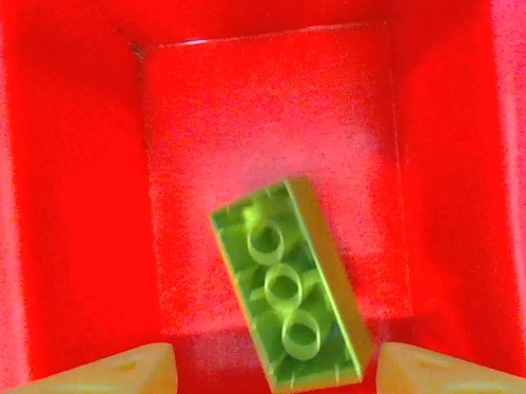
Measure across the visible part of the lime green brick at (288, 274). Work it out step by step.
Real span ≈ 6.8 cm
Opposite edges: (258, 192), (329, 386)
Apparent span = √((329 - 258)² + (386 - 192)²) = 207 px
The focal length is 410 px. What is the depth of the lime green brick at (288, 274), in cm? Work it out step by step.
Depth = focal length · real span / apparent span = 410 · 6.8 / 207 = 13.5 cm
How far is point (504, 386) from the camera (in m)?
0.069
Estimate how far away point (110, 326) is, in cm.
12.3
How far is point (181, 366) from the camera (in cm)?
16.3
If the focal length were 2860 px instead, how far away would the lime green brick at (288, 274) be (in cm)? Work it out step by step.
Depth = focal length · real span / apparent span = 2860 · 6.8 / 207 = 94.0 cm
